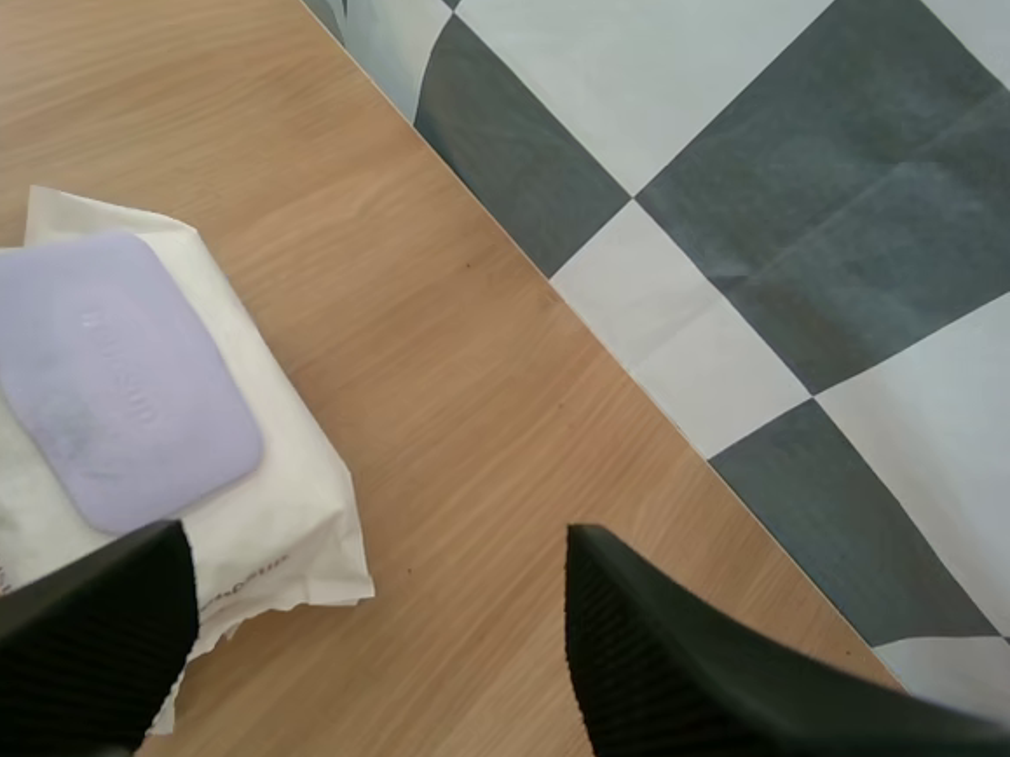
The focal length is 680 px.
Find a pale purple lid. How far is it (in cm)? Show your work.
Pixel: (109, 365)
Edge pixels: (42, 246), (184, 506)
Size in pixels = √((184 − 42)² + (506 − 246)²) = 296 px
Actual size ≈ 11.1 cm
Depth = focal length × actual size / size in pixels = 680 × 11.1 / 296 = 25.5 cm
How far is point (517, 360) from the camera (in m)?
0.414
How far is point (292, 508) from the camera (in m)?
0.261
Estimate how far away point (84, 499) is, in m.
0.222
